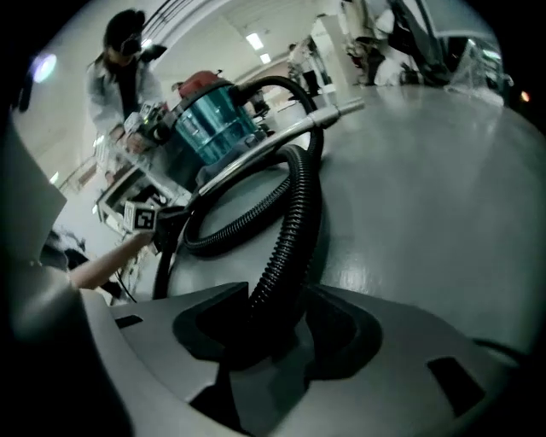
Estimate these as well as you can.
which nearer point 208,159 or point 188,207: point 188,207
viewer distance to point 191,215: 40 cm
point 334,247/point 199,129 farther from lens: point 199,129
